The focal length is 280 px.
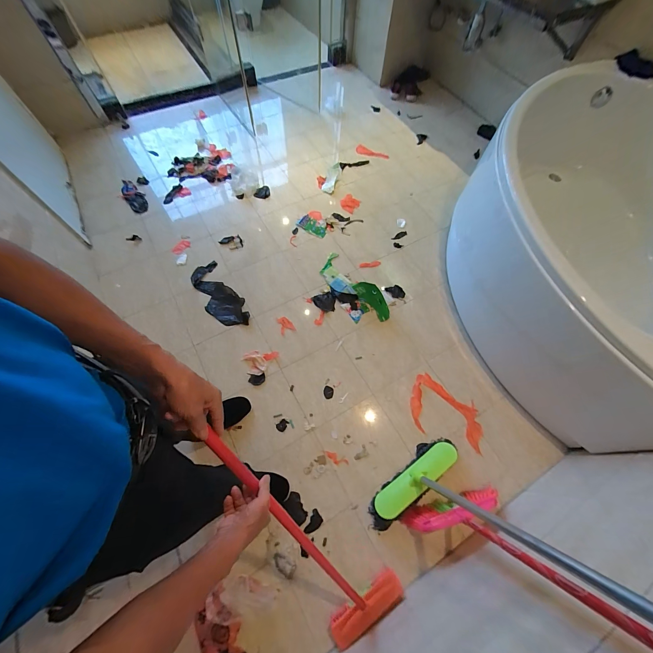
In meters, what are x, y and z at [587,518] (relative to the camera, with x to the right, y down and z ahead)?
(0.686, 0.504, 0.737)

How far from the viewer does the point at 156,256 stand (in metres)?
1.399

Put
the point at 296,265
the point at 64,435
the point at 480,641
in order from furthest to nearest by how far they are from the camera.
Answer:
the point at 296,265, the point at 480,641, the point at 64,435

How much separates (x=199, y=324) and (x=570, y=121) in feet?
5.909

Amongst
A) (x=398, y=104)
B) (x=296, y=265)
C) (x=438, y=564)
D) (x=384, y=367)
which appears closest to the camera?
(x=438, y=564)

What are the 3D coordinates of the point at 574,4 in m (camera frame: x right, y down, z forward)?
(0.861, -1.116, 0.972)

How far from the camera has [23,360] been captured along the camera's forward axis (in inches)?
8.33

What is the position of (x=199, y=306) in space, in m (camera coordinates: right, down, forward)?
(-0.604, -0.097, 1.339)

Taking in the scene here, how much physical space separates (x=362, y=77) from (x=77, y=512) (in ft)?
6.727

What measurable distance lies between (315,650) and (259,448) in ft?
1.998

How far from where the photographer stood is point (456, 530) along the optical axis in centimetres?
96.4

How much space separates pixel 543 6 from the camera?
963mm

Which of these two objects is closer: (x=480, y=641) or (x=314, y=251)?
(x=480, y=641)

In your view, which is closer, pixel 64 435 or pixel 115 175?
pixel 64 435

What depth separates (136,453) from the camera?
1.154 ft

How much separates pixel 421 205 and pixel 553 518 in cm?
142.3

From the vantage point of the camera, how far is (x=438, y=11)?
1200 mm

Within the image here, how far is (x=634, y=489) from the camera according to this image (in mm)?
719

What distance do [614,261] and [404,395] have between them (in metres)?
1.094

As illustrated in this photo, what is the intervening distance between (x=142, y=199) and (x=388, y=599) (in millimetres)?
2023

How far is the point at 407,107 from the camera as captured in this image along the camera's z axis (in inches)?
63.31

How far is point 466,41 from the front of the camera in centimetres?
127.2

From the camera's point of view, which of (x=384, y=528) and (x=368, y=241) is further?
(x=368, y=241)
